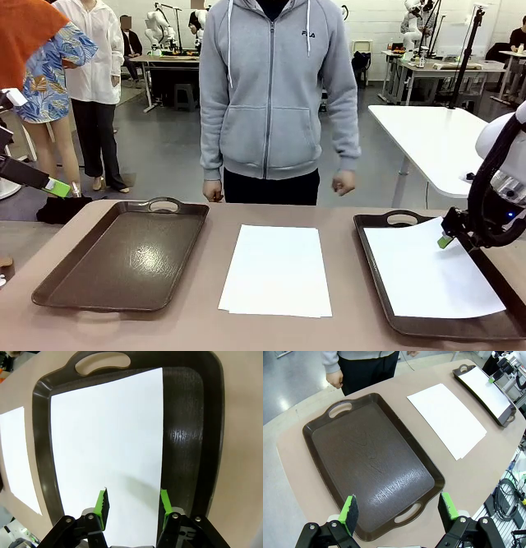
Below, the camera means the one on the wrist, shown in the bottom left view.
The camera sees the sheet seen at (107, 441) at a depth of twenty centimetres.
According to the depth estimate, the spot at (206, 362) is twelve centimetres from the camera.
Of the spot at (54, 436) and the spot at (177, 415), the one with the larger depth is the spot at (54, 436).
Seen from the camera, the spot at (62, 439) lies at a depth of twenty-three centimetres.
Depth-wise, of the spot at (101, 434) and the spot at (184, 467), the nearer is the spot at (184, 467).
